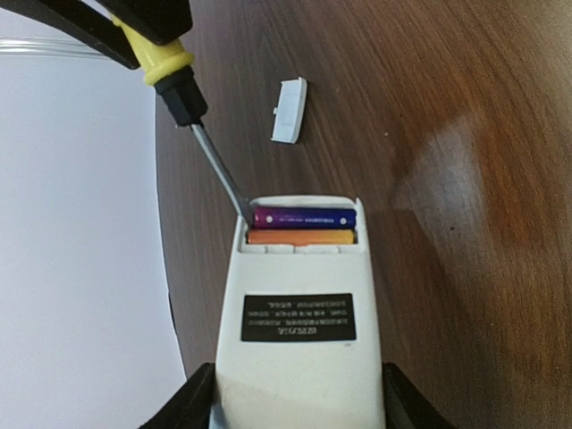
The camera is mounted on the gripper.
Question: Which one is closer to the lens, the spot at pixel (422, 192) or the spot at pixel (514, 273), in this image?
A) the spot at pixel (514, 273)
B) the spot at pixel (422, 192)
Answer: A

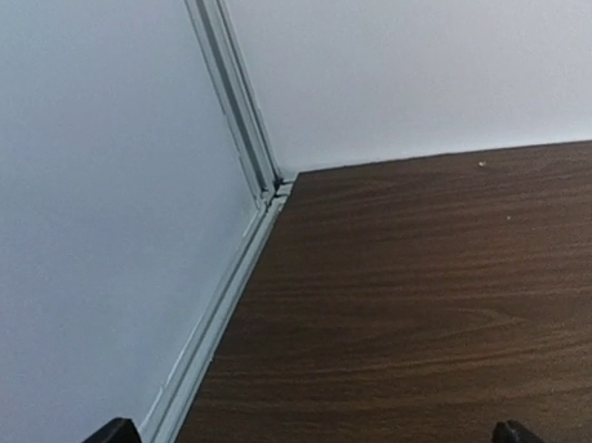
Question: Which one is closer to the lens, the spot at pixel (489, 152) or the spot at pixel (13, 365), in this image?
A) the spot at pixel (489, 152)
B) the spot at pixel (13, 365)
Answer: B

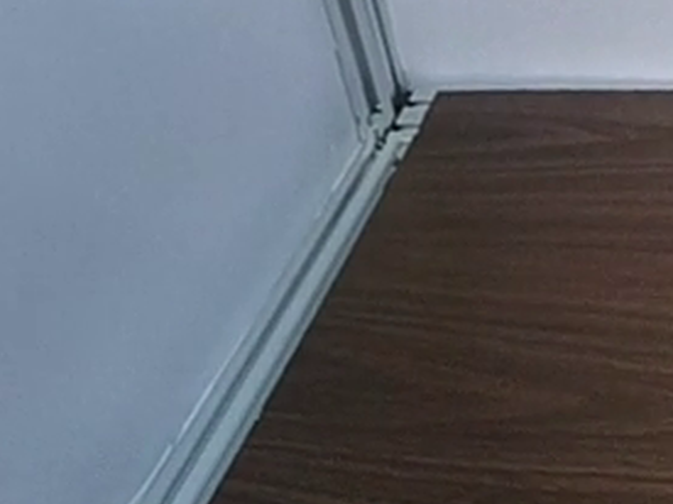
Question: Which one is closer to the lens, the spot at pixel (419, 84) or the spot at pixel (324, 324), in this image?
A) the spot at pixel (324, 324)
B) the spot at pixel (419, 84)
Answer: A

